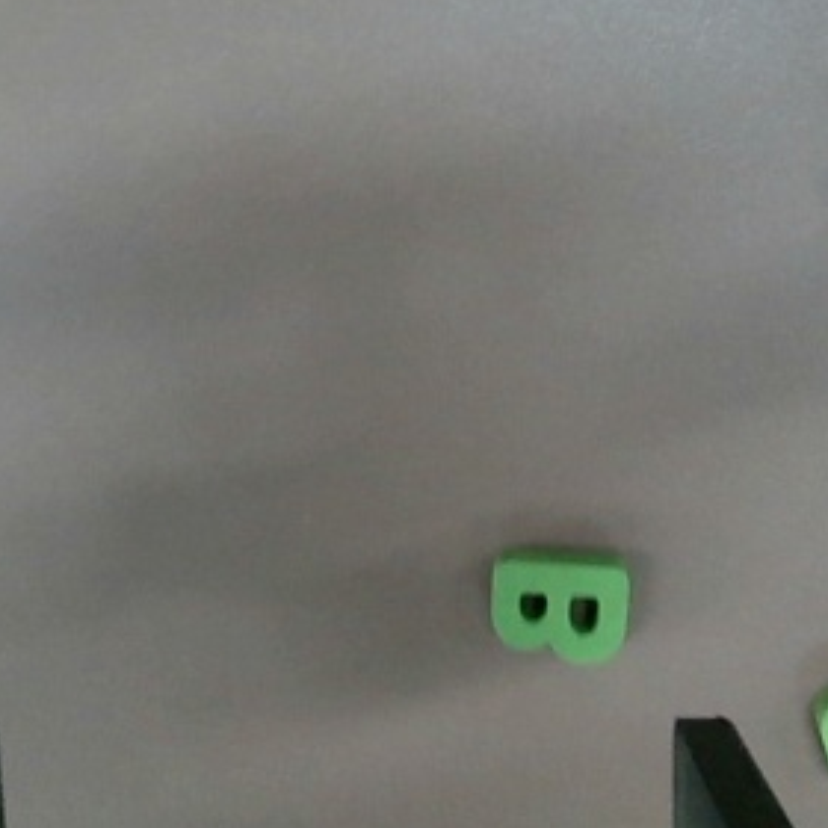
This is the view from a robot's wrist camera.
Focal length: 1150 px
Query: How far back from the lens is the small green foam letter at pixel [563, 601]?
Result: Roughly 10.3 in.
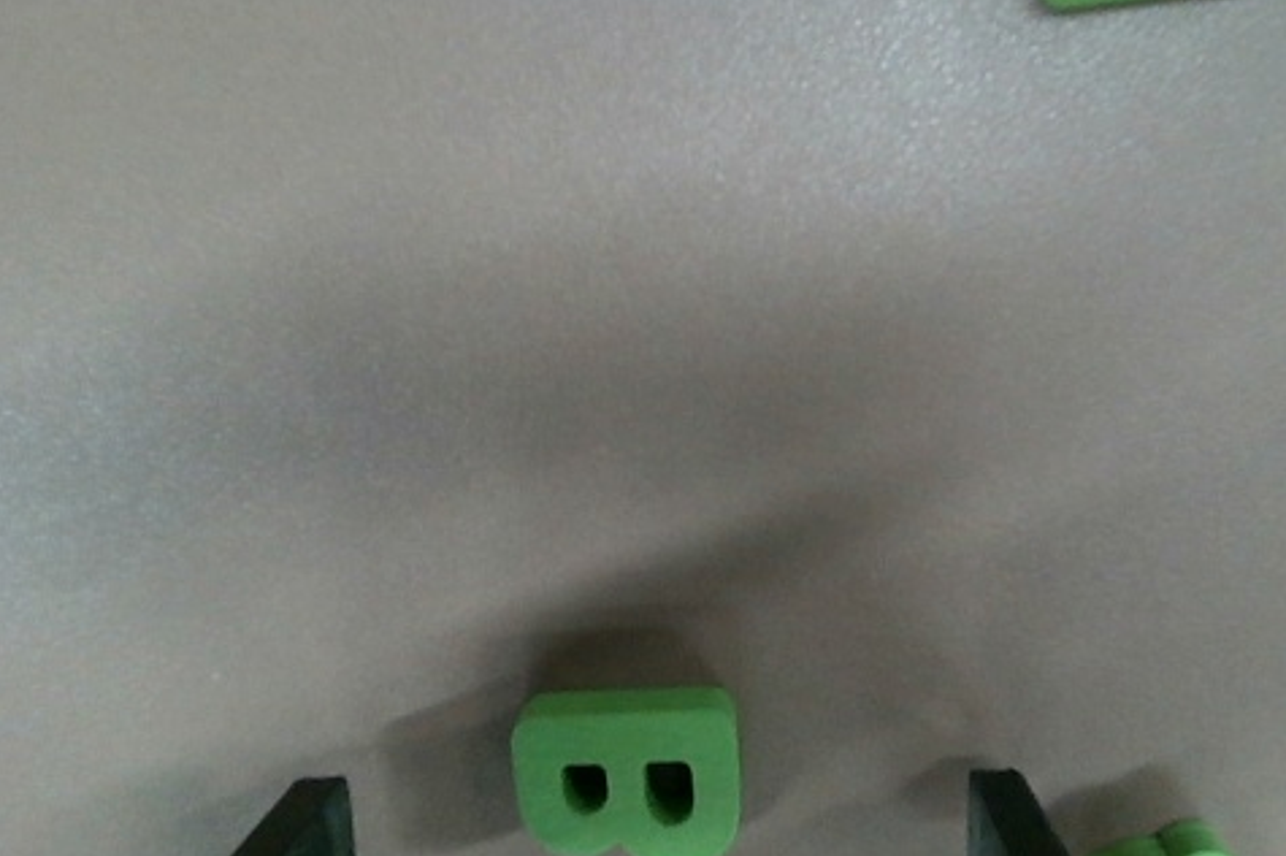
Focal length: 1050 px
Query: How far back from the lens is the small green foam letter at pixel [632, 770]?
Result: Roughly 5.6 in.
